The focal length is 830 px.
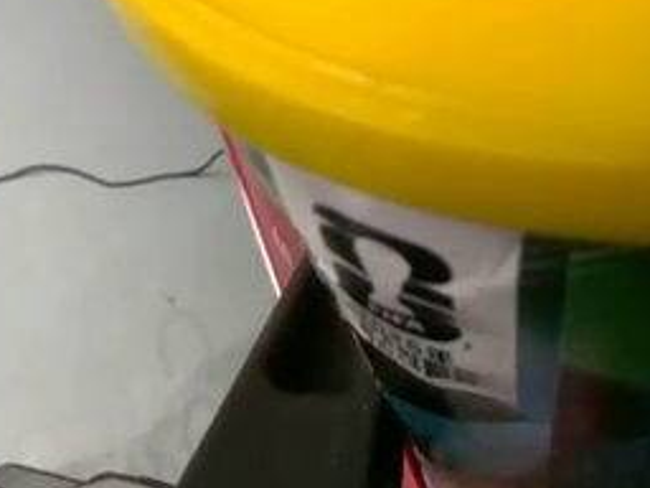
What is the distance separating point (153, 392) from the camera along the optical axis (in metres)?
1.275

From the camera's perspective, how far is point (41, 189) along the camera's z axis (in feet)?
4.807

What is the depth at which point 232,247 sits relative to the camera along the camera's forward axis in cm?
134.9

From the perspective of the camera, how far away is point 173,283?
134.7cm

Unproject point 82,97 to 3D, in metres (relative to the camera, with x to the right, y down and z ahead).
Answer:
(-0.398, -0.250, 1.509)

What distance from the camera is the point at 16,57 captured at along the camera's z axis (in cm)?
155.3

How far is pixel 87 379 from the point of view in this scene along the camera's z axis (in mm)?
1316

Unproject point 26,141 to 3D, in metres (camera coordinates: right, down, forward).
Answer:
(-0.478, -0.174, 1.497)

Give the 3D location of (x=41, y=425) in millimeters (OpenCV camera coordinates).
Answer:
(-383, 251, 1301)

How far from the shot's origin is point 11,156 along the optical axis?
1491mm

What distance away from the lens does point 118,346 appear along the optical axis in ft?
4.350

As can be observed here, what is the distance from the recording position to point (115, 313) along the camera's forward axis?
1.350 metres

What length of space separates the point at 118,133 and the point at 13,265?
0.259 meters
